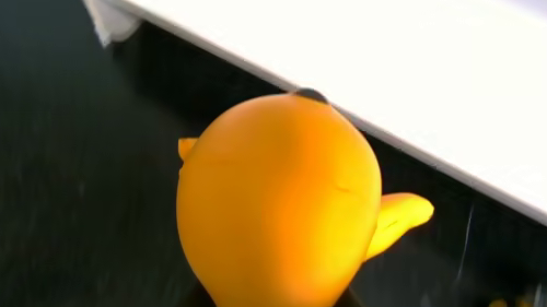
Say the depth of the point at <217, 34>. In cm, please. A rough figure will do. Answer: 26 cm.
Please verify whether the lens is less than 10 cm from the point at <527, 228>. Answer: No.
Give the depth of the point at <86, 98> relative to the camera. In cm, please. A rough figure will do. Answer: 33 cm.
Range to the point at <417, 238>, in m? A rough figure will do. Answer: 0.31 m.
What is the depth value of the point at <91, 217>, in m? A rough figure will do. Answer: 0.28 m.
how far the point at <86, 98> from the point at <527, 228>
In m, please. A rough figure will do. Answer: 0.42 m.
